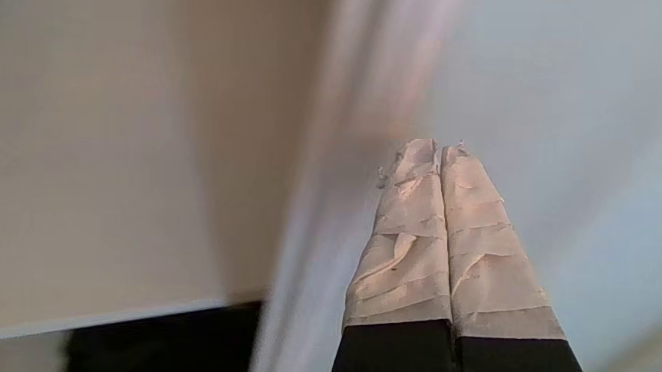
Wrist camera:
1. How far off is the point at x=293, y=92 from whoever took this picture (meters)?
0.626
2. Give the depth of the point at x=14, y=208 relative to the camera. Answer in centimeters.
43.6
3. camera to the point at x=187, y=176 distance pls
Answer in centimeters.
49.4
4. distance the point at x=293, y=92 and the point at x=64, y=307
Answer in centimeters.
34.9
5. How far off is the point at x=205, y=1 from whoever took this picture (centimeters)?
69.7
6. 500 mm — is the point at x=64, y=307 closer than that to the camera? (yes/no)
Yes
